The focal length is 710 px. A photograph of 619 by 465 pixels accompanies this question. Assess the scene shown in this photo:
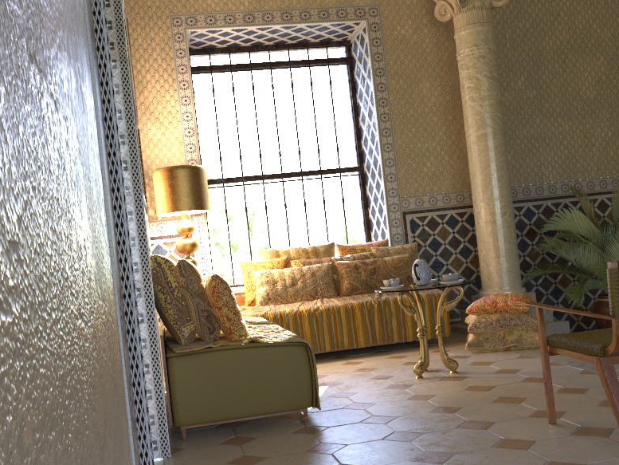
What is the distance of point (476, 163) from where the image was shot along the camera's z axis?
1060 cm

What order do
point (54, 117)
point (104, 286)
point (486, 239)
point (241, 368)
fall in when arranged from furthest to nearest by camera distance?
point (486, 239) → point (241, 368) → point (104, 286) → point (54, 117)

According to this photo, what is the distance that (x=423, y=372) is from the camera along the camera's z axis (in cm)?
760

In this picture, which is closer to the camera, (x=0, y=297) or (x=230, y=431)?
(x=0, y=297)

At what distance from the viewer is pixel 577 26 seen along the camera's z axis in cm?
1191

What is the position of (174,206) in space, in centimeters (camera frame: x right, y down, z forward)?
(-179, -34, 931)

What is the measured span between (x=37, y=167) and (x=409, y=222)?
10.6m

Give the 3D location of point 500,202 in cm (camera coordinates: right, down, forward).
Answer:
(279, -44, 1048)

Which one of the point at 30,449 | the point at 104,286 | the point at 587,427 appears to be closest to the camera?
the point at 30,449

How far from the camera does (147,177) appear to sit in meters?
10.4

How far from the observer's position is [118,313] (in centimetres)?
175

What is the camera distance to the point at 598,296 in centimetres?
1049

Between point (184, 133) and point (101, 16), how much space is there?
8.58 meters

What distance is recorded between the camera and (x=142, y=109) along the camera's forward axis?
1040 cm

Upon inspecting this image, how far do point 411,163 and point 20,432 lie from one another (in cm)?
1089

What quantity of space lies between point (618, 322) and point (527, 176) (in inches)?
286

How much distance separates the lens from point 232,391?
19.2 feet

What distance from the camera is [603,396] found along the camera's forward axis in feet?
19.7

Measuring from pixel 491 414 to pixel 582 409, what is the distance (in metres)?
0.70

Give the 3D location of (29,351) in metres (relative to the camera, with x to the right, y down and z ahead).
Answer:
(-0.25, 0.10, 0.61)

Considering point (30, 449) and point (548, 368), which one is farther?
point (548, 368)

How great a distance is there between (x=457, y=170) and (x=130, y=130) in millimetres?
7023

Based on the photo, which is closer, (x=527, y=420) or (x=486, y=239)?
(x=527, y=420)
